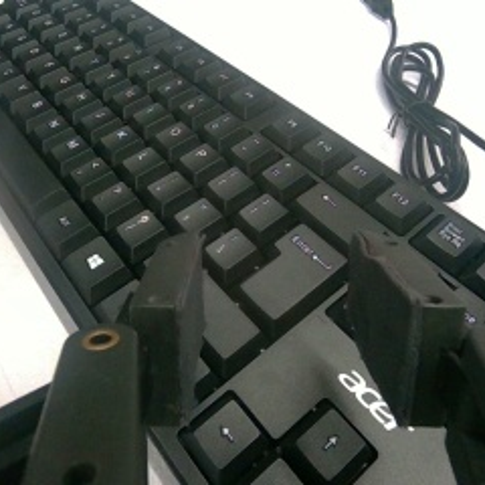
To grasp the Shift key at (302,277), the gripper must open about 20 millimeters.
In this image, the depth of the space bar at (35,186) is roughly 175 millimeters.
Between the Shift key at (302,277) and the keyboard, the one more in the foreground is the Shift key.
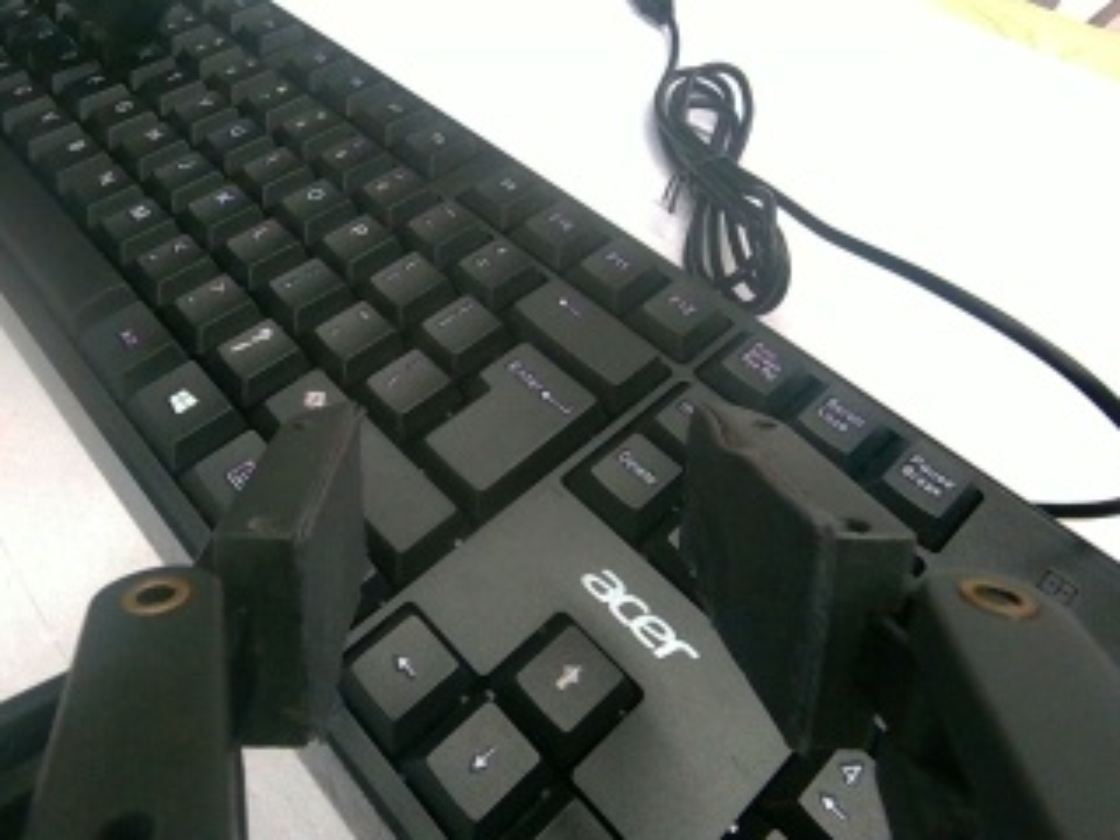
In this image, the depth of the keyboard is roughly 182 millimeters.
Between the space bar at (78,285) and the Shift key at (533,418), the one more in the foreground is the Shift key.
